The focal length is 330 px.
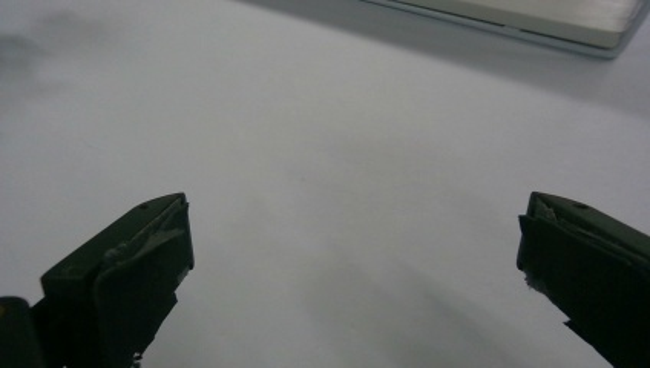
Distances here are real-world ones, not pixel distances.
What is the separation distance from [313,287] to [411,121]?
0.11m

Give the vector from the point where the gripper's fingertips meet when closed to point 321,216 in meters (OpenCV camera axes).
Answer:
(-0.010, 0.009, 0.044)

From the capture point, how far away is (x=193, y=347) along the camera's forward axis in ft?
0.42

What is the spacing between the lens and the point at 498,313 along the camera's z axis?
4.87 inches

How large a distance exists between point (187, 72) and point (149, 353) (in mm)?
185

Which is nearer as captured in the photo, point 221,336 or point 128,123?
point 221,336

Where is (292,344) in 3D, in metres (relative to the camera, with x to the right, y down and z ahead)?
(-0.012, 0.061, 0.125)

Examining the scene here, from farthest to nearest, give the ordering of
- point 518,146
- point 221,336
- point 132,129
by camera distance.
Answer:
point 132,129, point 518,146, point 221,336

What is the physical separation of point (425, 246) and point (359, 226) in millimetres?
30

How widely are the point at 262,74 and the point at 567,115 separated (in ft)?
0.60

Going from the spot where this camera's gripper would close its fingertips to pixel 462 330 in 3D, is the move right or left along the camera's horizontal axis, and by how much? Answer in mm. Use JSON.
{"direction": "right", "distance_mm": 42}

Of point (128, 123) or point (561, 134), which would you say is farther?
point (128, 123)

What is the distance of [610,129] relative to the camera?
0.17m

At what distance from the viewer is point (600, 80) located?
189 millimetres

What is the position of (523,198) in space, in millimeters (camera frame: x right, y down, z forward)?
(90, 7, 150)

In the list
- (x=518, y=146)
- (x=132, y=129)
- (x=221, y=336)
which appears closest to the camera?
(x=221, y=336)

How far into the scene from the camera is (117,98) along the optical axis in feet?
0.75

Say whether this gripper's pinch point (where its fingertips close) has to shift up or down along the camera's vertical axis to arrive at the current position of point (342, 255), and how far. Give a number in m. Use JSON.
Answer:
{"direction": "down", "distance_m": 0.024}

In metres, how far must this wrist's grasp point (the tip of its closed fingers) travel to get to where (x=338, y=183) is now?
0.06

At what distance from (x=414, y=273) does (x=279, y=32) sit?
210 mm

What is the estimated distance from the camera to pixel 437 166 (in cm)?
16.6

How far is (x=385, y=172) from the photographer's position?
168mm

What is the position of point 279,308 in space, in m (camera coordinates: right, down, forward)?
(-0.018, 0.050, 0.134)

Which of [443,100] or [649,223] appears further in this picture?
[443,100]

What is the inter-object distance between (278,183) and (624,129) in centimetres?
17.7

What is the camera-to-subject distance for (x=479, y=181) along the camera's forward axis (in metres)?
0.16

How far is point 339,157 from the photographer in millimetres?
177
